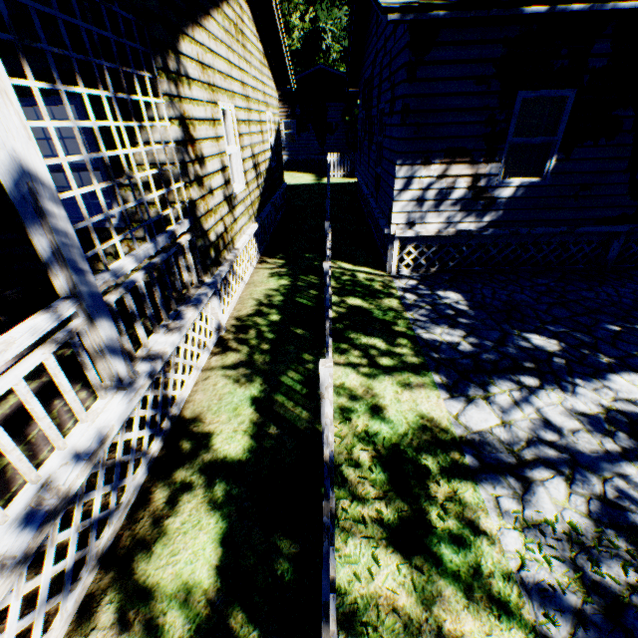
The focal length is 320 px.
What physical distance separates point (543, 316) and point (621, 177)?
138 inches

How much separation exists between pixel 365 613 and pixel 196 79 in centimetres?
661

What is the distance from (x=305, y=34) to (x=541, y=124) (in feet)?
197

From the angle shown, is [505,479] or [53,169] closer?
[505,479]

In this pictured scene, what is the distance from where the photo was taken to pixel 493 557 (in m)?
2.70

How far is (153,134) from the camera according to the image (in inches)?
162

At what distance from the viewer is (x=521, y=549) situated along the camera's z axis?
2.74m

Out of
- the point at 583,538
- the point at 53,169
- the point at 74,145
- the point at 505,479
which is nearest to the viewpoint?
the point at 583,538

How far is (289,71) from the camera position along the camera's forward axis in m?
11.8

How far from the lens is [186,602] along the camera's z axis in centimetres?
251

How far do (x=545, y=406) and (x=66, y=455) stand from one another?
5082 mm

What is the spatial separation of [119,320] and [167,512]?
1923 mm

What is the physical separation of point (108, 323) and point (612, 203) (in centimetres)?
931

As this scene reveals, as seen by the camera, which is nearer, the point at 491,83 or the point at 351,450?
the point at 351,450

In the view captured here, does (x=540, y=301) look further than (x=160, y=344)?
Yes

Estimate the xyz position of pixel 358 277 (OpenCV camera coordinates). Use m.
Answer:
(0.95, -0.99, 7.67)

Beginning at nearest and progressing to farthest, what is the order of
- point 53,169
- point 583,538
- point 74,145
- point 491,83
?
point 583,538 < point 53,169 < point 491,83 < point 74,145

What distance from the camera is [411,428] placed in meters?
3.86

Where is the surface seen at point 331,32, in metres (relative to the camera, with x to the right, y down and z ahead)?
(1.84, -42.37, 47.16)

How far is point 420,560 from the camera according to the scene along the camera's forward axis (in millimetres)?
2697

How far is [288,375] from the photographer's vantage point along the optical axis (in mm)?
4750

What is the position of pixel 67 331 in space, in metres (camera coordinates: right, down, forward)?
(-1.93, 0.10, 2.45)

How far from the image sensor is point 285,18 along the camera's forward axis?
45.4m
